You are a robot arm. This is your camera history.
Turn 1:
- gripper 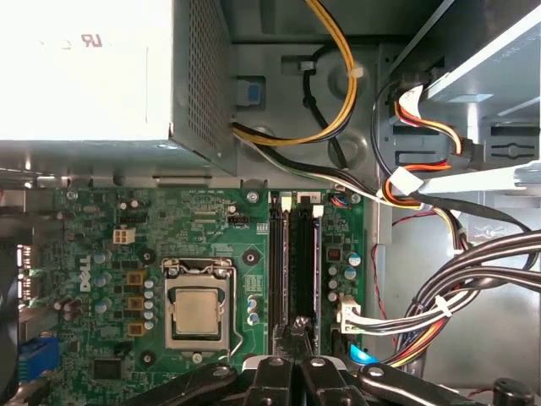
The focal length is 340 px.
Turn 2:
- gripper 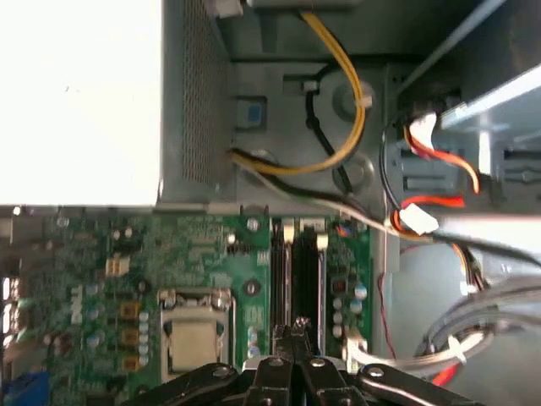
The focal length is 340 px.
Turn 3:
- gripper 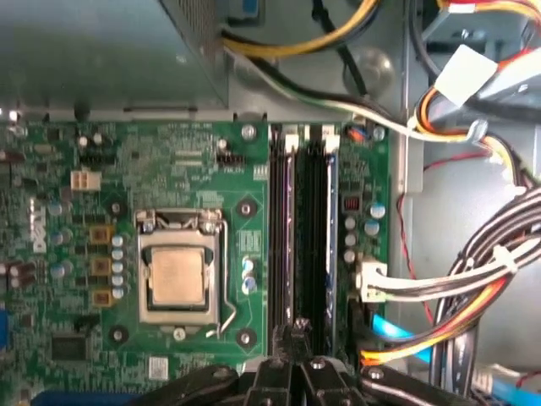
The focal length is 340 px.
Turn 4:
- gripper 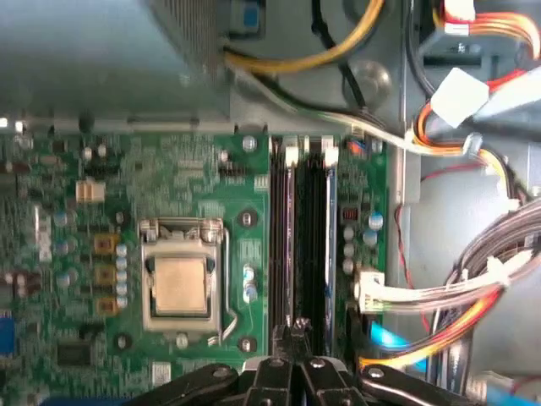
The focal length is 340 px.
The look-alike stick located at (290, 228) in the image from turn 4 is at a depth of 19.0cm.
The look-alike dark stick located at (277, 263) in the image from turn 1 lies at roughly 23.6cm from the camera.
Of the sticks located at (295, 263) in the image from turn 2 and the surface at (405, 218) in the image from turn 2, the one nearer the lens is the surface at (405, 218) in the image from turn 2.
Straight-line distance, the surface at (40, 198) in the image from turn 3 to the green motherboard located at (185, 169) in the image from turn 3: 8.8cm.
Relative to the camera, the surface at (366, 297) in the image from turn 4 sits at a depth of 17.5cm.
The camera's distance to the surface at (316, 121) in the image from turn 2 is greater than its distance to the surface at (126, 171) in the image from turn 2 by 14.9cm.
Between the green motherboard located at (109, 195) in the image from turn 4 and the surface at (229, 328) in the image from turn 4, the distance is 10.6cm.
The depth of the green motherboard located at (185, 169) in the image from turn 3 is 19.2cm.
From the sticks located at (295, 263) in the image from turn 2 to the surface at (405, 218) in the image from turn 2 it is 8.3cm.
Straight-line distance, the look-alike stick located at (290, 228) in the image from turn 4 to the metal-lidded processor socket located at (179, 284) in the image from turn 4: 7.2cm.
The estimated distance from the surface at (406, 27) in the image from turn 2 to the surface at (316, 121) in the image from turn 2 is 7.8cm.
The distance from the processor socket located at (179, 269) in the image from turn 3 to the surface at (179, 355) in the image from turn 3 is 5.3cm.
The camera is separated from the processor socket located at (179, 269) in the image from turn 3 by 18.9cm.
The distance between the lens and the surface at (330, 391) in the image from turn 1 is 8.4cm.
